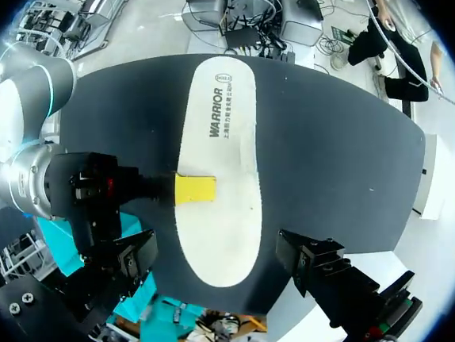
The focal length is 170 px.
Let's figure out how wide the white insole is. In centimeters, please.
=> The physical width of the white insole comes out to 7.2 cm.
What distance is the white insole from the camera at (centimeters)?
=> The distance from the camera to the white insole is 15.5 cm.
